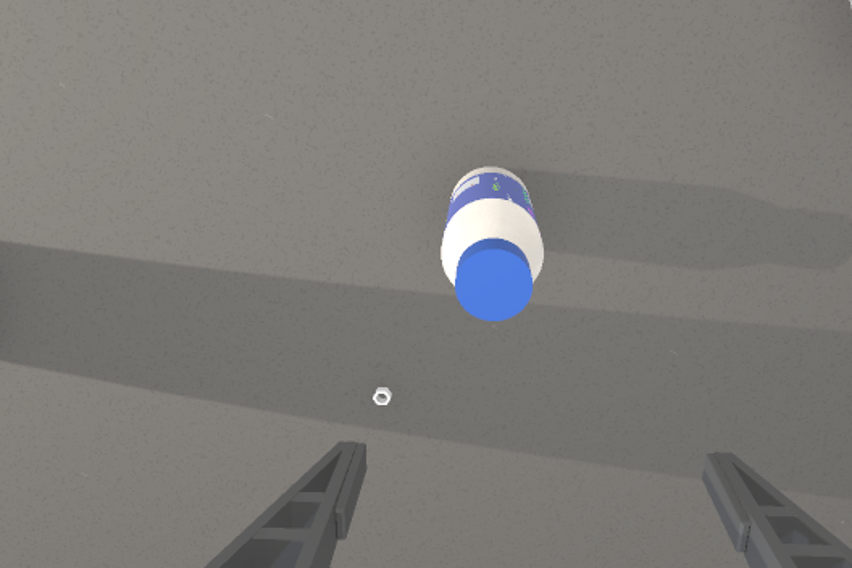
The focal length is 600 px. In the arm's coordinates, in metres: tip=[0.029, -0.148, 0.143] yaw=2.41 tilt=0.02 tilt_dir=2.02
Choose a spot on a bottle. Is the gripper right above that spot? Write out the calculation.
Bottle: at (491, 244)
Spot straight below the gripper: (510, 268)
Offset right in the picture: about -0.007 m
Offset up in the picture: about 0.008 m
Picture right, in the arm's axes = (cos(yaw), sin(yaw)) = (cos(2.41), sin(2.41)) = (-0.744, 0.668)
Picture up, in the arm's axes = (-sin(yaw), cos(yaw)) = (-0.668, -0.744)
Move = offset right * picture right + offset up * picture up = -0.007 * (-0.744, 0.668) + 0.008 * (-0.668, -0.744) = (0.000, -0.011) m
Target = tip + move = (0.029, -0.148) + (0.000, -0.011) = (0.029, -0.159) m
Length of the move = sqrt(0.000^2 + (-0.011)^2) = 0.011 m
Lined up (within 0.02 m)? 0.011 < 0.02, so yes
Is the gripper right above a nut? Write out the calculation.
Nut: at (381, 400)
Spot straight below the gripper: (510, 268)
Offset right in the picture: about -0.071 m
Offset up in the picture: about -0.132 m
Picture right, in the arm's axes = (cos(yaw), sin(yaw)) = (cos(2.41), sin(2.41)) = (-0.744, 0.668)
Picture up, in the arm's axes = (-sin(yaw), cos(yaw)) = (-0.668, -0.744)
Move = offset right * picture right + offset up * picture up = -0.071 * (-0.744, 0.668) + (-0.132) * (-0.668, -0.744) = (0.141, 0.051) m
Target = tip + move = (0.029, -0.148) + (0.141, 0.051) = (0.170, -0.097) m
Length of the move = sqrt(0.141^2 + 0.051^2) = 0.150 m
Lined up (within 0.02 m)? 0.150 >= 0.02, so no
